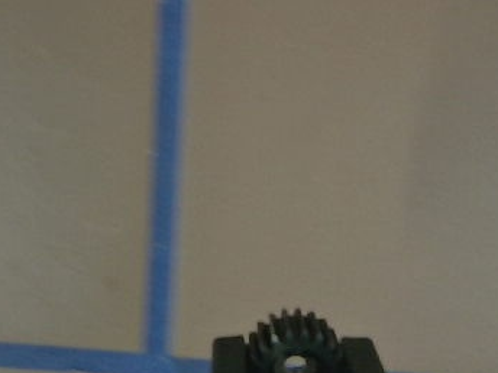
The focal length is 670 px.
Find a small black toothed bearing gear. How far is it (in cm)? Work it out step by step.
Location: (293, 350)
Opposite edges: (250, 367), (341, 362)
Size in pixels = sqrt((341 - 250)^2 + (367 - 362)^2) = 91 px
Physical size ≈ 1.9 cm
Depth = focal length * physical size / size in pixels = 670 * 1.9 / 91 = 14.0 cm
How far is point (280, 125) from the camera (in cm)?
25.2
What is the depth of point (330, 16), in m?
0.25
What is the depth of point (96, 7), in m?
0.24
